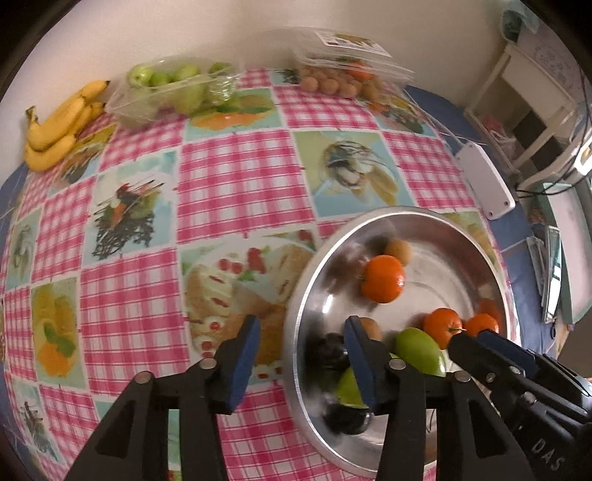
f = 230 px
Can you estimate how far the spot at 140,356 is from the spot at 436,196? Report lengths in inches. Tell me briefly.
=> About 13.6 in, straight-line.
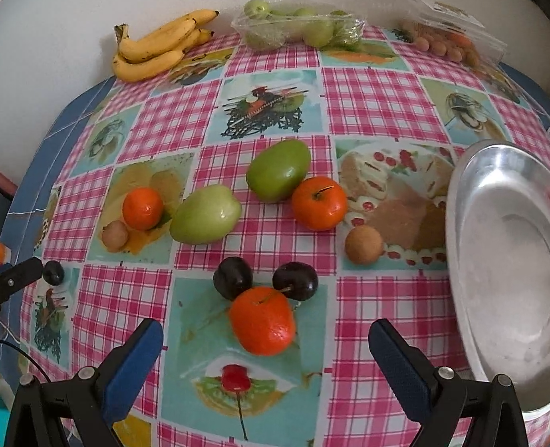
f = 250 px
Can you estimate how far the spot at 329,329 is from the spot at 322,207? Report lengths in inches. Tell me briefly.
=> About 3.0 in, straight-line.
